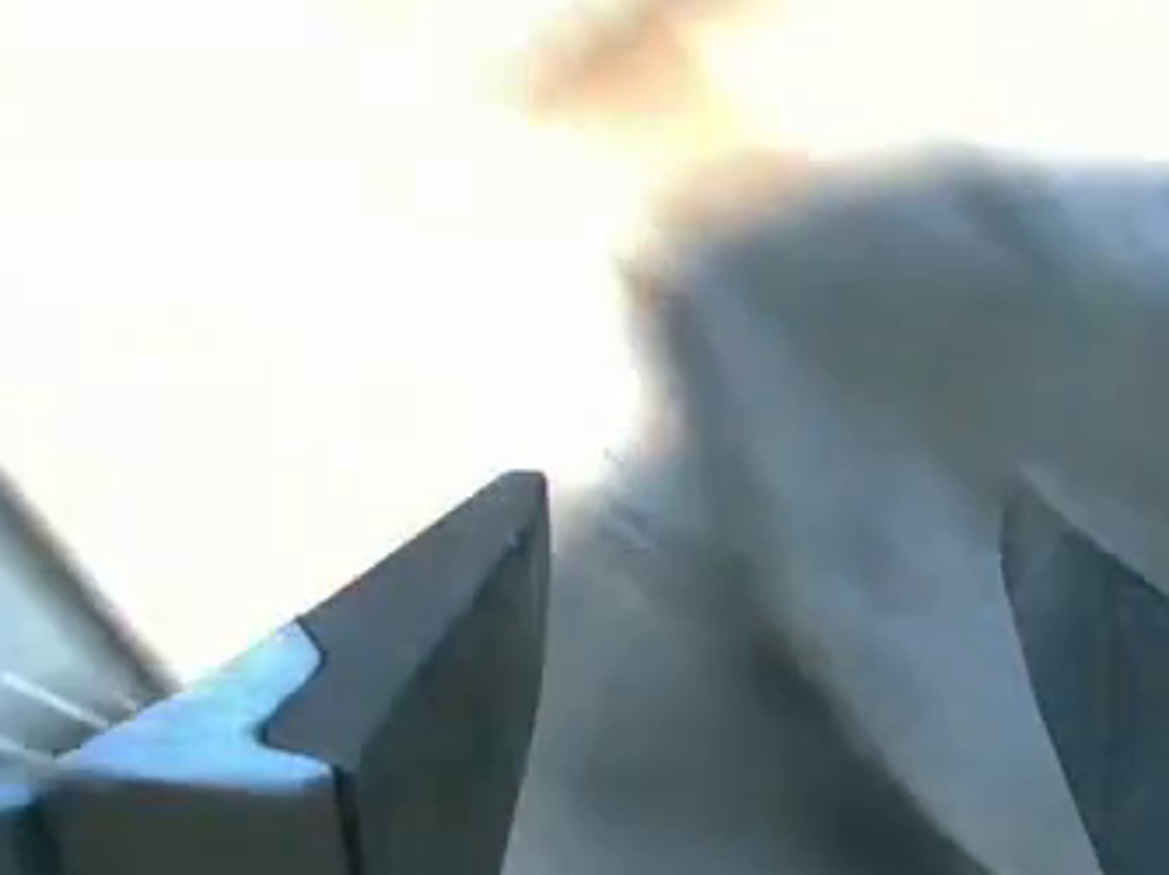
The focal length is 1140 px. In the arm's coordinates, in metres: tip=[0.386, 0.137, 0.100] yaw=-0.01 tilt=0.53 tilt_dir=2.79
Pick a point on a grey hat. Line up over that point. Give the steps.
Grey hat: pixel (1048, 453)
Spot straight below the gripper: (1043, 353)
Gap right in the picture ≈ 0.002 m
Gap up in the picture ≈ -0.018 m
Picture right, in the arm's axes = (cos(yaw), sin(yaw)) = (cos(-0.01), sin(-0.01)) = (1.000, -0.010)
Picture up, in the arm's axes = (-sin(yaw), cos(yaw)) = (0.010, 1.000)
Move = gap right × picture right + gap up × picture up = 0.002 × (1.000, -0.010) + (-0.018) × (0.010, 1.000) = (0.002, -0.018) m
Goal = tip + move = (0.386, 0.137) + (0.002, -0.018) = (0.388, 0.119) m
Distance to move = √(0.002² + (-0.018)²) = 0.018 m
Lined up before the move (within 0.02 m)? 0.018 < 0.02, so yes
